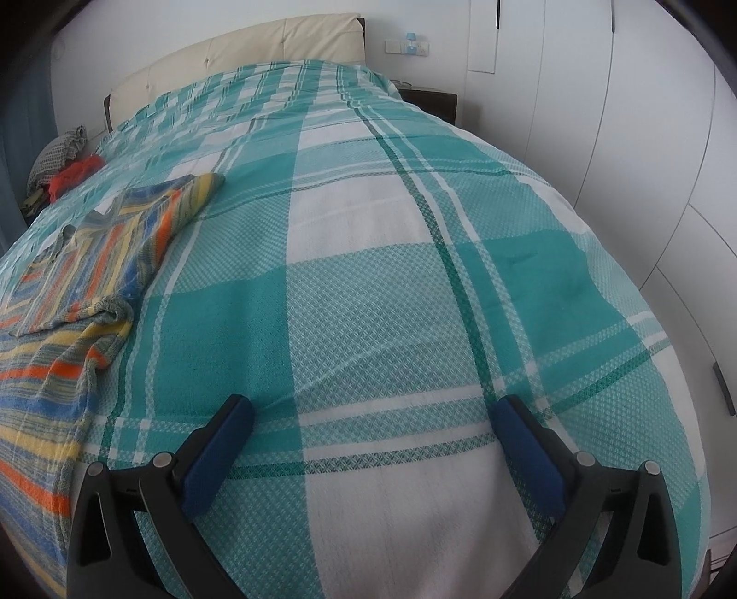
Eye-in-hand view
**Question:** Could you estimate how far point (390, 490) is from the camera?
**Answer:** 0.073m

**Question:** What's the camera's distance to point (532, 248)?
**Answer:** 0.127m

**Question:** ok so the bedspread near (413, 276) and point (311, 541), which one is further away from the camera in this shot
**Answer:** the bedspread near (413, 276)

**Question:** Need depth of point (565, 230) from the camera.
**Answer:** 0.141m

